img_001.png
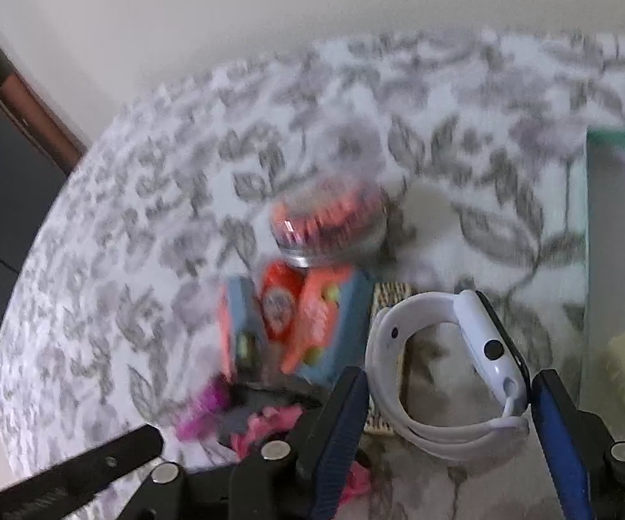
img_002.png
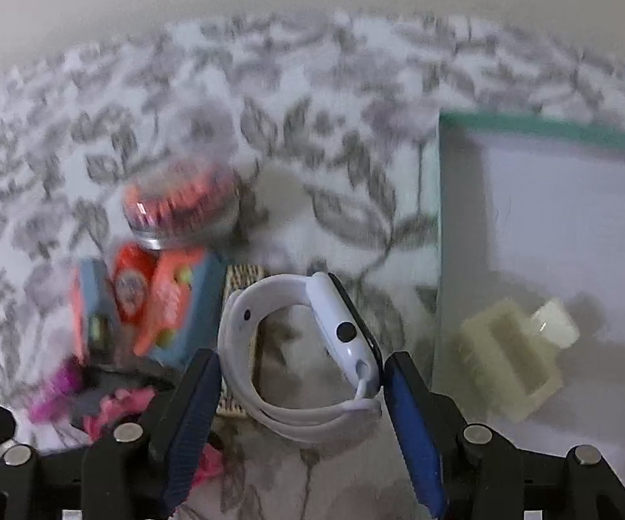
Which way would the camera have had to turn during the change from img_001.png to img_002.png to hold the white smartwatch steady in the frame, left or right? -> left
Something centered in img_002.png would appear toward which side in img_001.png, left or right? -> right
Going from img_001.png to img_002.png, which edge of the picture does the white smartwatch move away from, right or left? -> right
